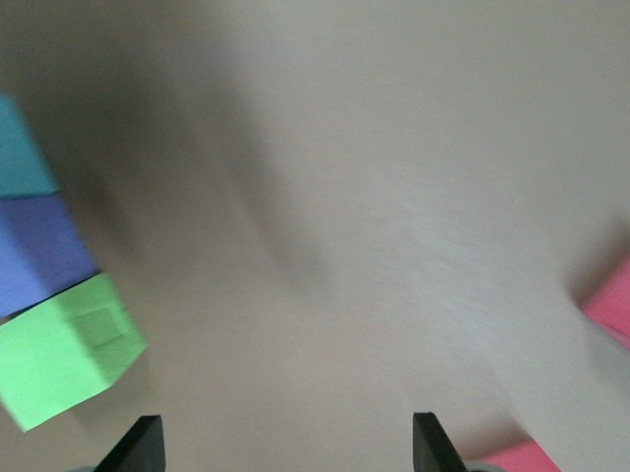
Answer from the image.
When the light blue block at (3, 161) is pulled away from the red-pink block at (627, 307), which side of the light blue block at (3, 161) goes last, right or left?
=> right
Numbering the items starting from the image's left edge, which gets number 1, the green block at (57, 355) or the red-pink block at (627, 307)?
=> the green block
Reading the picture downward from its upper edge, which comes last, the light blue block at (3, 161) or the purple block at (25, 252)?
=> the purple block
Turn this photo upside down. Is the light blue block at (3, 161) then to the right or left of the gripper?
=> right
If the robot must leave behind whichever item appears nearer the bottom of the photo, which of the purple block at (25, 252) or the light blue block at (3, 161) does it take?
=> the light blue block
